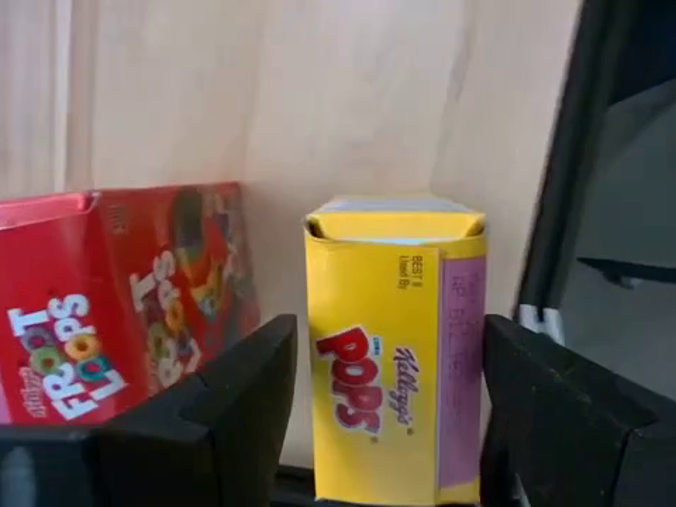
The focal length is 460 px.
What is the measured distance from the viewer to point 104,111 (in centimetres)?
22.5

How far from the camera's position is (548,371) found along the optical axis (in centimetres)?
7.5

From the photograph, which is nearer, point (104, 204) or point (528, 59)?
point (104, 204)

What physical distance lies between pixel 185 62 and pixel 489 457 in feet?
0.822

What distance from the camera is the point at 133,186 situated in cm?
23.1

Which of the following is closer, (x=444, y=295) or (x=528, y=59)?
(x=444, y=295)

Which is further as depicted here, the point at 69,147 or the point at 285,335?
the point at 69,147

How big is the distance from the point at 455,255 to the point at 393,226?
0.016m

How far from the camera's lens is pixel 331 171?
0.747 ft

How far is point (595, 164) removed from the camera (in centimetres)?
22.8

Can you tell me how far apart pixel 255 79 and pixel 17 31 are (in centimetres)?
11.4

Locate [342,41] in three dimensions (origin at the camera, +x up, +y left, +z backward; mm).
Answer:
(101, -3, -218)

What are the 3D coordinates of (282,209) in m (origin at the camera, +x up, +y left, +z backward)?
(0.022, 0.028, -0.231)

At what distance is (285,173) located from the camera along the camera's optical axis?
0.748ft

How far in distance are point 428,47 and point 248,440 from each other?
0.670 feet

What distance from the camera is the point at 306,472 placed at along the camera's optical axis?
25.0 centimetres

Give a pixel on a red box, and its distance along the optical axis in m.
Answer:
[85, 304], 0.107 m

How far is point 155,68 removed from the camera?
22.1cm
